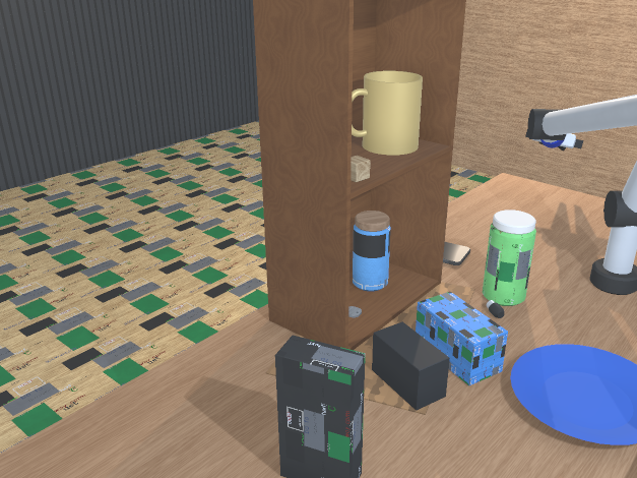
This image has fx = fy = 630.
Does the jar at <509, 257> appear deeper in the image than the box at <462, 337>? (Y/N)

Y

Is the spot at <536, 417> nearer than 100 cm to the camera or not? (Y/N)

Y

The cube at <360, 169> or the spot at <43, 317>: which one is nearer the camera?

cube at <360, 169>

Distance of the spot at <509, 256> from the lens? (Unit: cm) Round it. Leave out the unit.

103

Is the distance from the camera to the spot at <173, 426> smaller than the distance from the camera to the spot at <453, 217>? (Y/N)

Y

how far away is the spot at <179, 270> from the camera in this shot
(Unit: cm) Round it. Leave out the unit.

286

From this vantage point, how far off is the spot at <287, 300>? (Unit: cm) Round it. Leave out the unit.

99

